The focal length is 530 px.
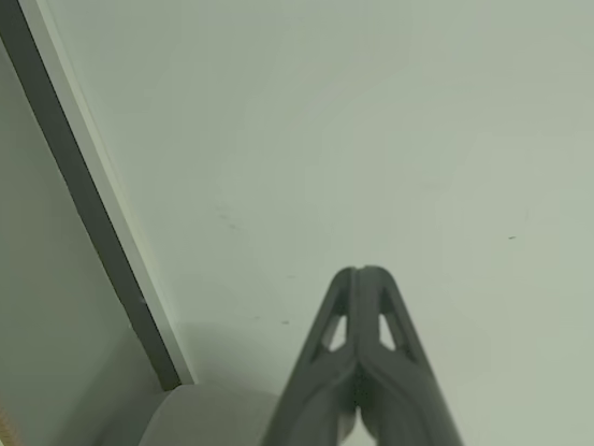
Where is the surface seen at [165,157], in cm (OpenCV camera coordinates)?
(-15.8, -7.9, 66.4)

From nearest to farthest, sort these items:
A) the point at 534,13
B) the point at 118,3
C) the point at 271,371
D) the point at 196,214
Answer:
the point at 534,13
the point at 118,3
the point at 196,214
the point at 271,371

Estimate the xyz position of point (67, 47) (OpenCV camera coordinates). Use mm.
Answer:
(-252, -193, 615)

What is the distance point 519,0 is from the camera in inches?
19.36

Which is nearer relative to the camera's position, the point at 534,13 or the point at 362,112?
the point at 534,13

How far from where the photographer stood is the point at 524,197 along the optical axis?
0.563 metres

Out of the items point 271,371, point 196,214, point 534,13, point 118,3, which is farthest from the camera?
point 271,371

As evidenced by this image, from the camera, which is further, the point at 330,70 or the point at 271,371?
the point at 271,371

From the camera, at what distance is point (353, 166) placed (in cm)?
63.5

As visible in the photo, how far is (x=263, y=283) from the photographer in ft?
2.417

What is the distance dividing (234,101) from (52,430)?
475mm

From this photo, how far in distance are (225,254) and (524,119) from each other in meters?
0.414

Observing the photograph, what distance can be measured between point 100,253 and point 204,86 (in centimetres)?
28.1

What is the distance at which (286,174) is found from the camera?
654mm

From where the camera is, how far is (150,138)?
65.5 centimetres

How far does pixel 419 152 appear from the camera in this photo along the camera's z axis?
0.602 m

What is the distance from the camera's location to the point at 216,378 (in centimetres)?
82.9

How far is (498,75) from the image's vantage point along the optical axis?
52.6cm

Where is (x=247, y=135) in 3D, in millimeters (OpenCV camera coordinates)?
(-57, -103, 638)

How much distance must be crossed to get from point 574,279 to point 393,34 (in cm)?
35.2

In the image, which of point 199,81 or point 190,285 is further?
point 190,285

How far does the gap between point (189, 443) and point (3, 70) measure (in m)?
0.496

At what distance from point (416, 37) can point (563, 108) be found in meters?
0.169
